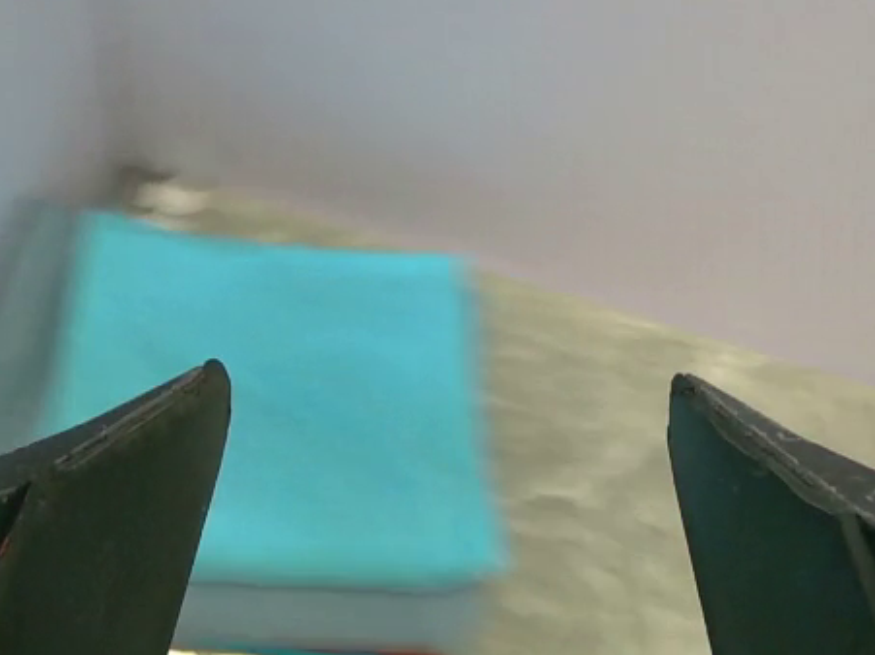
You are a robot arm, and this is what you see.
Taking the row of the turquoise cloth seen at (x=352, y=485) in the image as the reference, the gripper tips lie above it.
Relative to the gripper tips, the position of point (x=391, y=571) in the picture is lower.
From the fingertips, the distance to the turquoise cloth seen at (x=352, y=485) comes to 25.3 cm.
